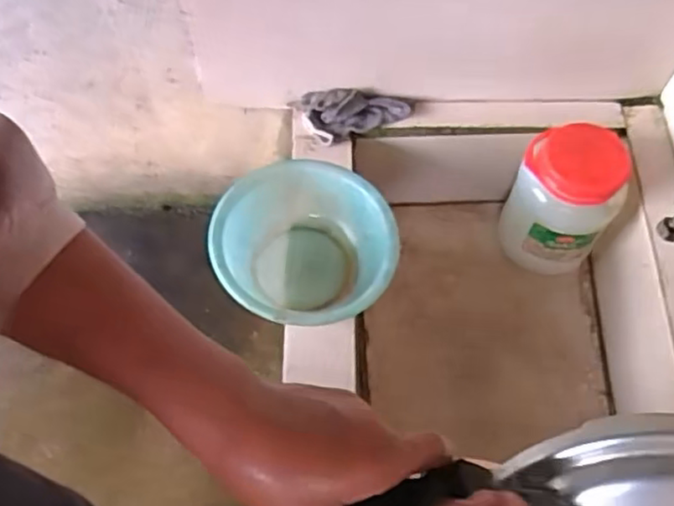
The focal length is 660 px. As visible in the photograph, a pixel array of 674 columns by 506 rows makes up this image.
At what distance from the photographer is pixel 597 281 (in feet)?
4.014

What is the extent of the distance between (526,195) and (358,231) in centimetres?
32.2

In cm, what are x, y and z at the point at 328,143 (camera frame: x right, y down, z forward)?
(-1.5, -18.7, 113.4)

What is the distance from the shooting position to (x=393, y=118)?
3.768ft

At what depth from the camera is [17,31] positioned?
104.9 cm

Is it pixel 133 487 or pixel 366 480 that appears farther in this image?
pixel 133 487

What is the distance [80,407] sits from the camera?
4.198 ft

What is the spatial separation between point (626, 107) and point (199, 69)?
74.9 cm

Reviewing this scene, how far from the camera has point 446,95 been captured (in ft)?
3.898

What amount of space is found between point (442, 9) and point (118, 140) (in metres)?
0.652

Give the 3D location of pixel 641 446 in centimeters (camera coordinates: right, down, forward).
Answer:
(16.1, 10.3, 35.1)

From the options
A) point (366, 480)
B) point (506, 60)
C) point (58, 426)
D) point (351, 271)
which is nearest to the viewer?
point (366, 480)

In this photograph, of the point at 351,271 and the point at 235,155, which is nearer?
the point at 351,271

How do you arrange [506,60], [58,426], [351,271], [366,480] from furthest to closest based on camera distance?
[58,426]
[506,60]
[351,271]
[366,480]

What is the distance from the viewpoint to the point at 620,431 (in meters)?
0.357

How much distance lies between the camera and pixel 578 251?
1193 mm

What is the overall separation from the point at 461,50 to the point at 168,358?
2.995 ft

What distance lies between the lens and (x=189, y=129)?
49.15 inches

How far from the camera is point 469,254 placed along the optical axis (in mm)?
1271

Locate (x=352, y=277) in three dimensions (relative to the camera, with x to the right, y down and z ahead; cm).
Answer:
(2.3, 3.7, 99.5)

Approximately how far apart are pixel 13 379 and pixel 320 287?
0.685 m

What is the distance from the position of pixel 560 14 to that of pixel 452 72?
0.204 m

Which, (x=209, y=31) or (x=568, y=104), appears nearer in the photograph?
(x=209, y=31)
